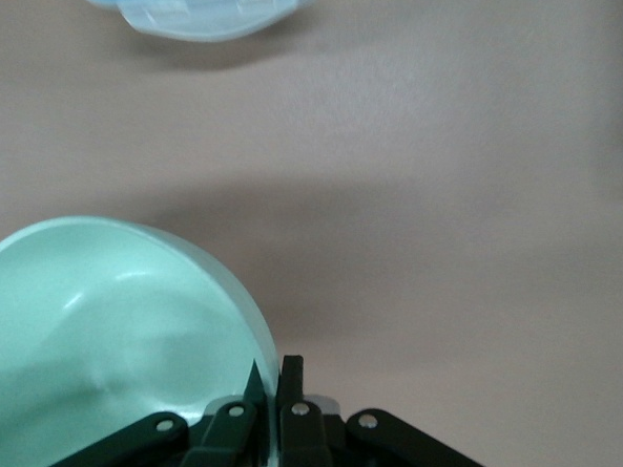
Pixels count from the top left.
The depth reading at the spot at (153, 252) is 6.9 in.
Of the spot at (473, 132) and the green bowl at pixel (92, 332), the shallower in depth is the green bowl at pixel (92, 332).
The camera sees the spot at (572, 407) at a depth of 11.4 in.
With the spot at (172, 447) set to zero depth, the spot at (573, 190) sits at 6.2 in.
